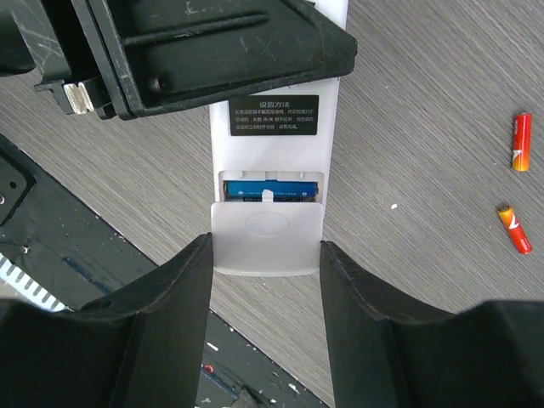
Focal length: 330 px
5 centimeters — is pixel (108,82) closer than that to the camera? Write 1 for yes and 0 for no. 0
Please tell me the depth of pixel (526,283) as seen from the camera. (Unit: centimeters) about 28.7 centimeters
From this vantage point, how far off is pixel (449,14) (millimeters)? about 237 millimeters
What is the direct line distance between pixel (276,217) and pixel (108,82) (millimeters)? about 80 millimeters
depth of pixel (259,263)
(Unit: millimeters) about 148 millimeters
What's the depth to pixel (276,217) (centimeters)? about 14.4 centimeters
